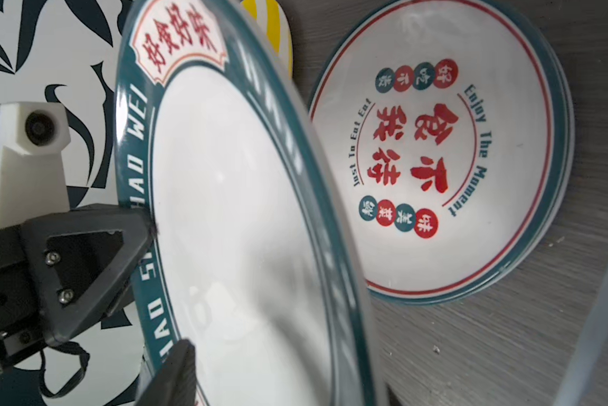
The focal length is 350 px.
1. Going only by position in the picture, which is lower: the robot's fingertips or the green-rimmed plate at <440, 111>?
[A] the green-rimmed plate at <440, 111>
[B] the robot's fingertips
[B]
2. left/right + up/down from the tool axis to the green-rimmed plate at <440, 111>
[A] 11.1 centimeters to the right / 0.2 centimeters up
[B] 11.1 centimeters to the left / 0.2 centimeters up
[A]
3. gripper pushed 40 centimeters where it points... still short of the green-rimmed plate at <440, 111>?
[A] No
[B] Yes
[A]
